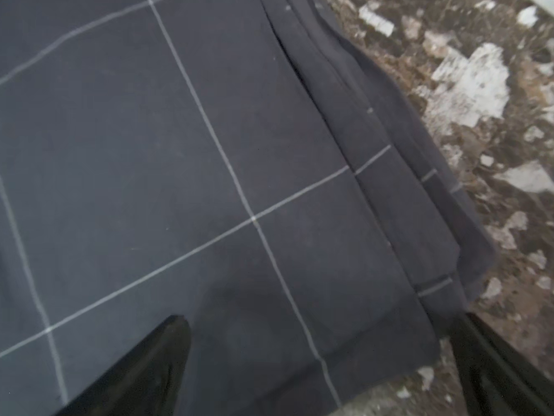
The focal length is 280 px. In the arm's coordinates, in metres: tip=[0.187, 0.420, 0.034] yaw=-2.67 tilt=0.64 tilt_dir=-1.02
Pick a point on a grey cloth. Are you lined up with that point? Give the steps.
Grey cloth: pixel (175, 155)
Going straight down, the gripper lands at: (319, 327)
Offset right in the picture ≈ -0.056 m
Offset up in the picture ≈ 0.058 m
Picture right, in the arm's axes = (cos(yaw), sin(yaw)) = (cos(-2.67), sin(-2.67)) = (-0.891, -0.454)
Picture up, in the arm's axes = (-sin(yaw), cos(yaw)) = (0.454, -0.891)
Move = offset right × picture right + offset up × picture up = -0.056 × (-0.891, -0.454) + 0.058 × (0.454, -0.891) = (0.076, -0.026) m
Goal = tip + move = (0.187, 0.420) + (0.076, -0.026) = (0.263, 0.394) m
Distance to move = √(0.076² + (-0.026)²) = 0.080 m
Lined up (within 0.02 m)? 0.080 ≥ 0.02, so no
